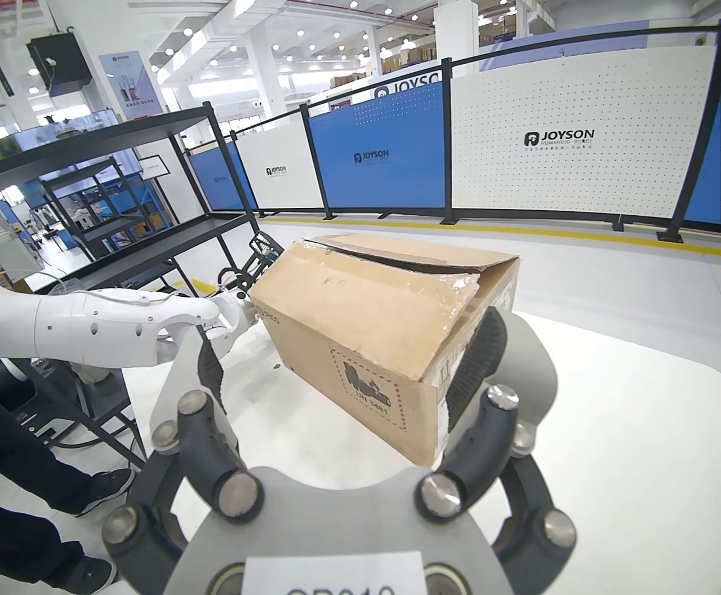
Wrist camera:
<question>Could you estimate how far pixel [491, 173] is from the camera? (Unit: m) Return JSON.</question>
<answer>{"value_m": 2.080}</answer>
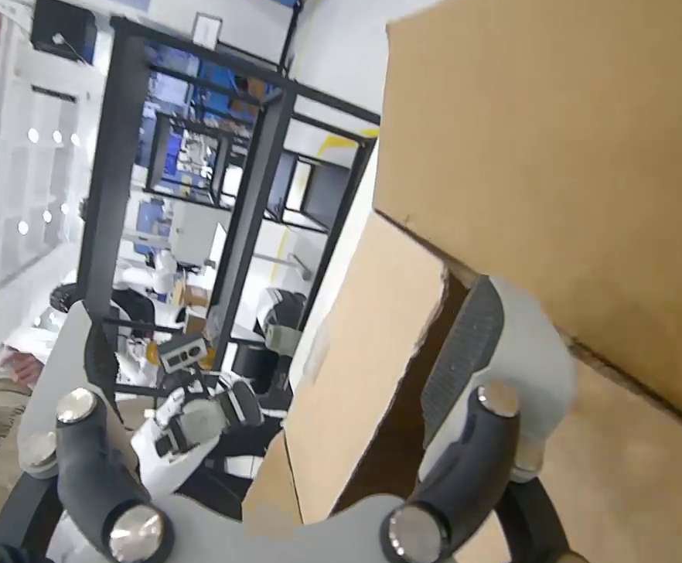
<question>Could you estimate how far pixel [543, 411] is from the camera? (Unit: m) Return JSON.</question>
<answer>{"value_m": 0.079}</answer>
